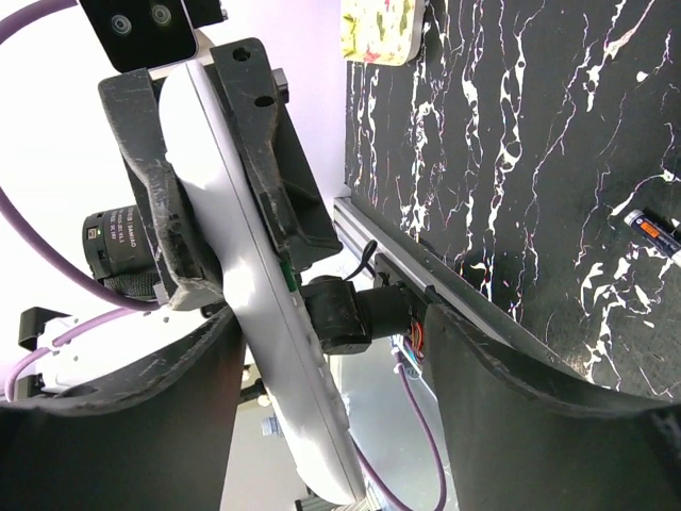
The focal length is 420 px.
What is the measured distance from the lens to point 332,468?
12.3 centimetres

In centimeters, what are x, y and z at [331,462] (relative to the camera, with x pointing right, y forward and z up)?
(-0.4, 12.3, -6.0)

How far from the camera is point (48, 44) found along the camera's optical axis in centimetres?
52.8

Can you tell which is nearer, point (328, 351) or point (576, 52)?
point (576, 52)

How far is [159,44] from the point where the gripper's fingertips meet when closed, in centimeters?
15.3

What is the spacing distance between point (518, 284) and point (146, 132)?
29.9cm

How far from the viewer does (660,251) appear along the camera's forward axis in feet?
0.76

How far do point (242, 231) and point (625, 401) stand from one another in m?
0.09

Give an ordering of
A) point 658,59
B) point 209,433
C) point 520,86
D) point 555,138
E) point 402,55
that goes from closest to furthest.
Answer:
point 209,433 < point 658,59 < point 555,138 < point 520,86 < point 402,55

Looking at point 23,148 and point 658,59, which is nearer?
point 658,59

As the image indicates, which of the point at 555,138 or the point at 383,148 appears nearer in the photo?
the point at 555,138

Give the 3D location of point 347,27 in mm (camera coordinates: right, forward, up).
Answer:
(4, 585, 329)

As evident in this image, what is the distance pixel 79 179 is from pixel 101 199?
4.0 cm

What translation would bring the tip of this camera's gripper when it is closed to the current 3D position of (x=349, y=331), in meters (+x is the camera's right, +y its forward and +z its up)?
(0.007, 0.306, -0.059)

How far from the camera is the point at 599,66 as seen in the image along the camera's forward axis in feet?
0.82

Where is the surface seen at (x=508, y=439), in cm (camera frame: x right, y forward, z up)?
(3.1, 7.7, -3.3)

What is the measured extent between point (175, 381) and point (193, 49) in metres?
0.18

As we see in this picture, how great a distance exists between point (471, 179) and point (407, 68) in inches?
6.67

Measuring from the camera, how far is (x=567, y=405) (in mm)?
61

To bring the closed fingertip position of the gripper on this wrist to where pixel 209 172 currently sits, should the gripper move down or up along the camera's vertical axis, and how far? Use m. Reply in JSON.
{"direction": "up", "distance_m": 0.043}

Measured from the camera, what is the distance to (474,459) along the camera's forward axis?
9.7 cm

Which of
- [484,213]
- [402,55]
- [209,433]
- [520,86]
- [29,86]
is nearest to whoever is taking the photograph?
[209,433]

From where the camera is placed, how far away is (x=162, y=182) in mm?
118

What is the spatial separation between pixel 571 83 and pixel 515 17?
7.8 cm

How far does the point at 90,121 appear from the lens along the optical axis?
0.58m

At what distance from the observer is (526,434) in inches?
2.74

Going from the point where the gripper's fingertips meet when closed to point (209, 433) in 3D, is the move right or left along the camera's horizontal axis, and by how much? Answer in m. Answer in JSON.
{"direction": "left", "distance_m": 0.032}
